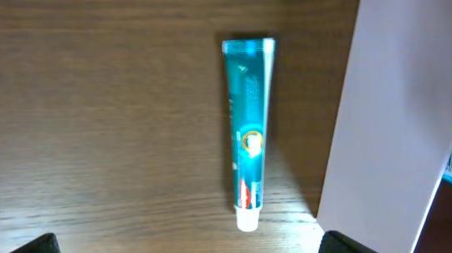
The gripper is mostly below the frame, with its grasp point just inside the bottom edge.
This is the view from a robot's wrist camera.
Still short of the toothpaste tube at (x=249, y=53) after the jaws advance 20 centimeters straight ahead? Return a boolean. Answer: False
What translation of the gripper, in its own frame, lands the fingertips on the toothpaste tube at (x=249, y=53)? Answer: Right 38 millimeters / up 51 millimeters / forward 123 millimeters.
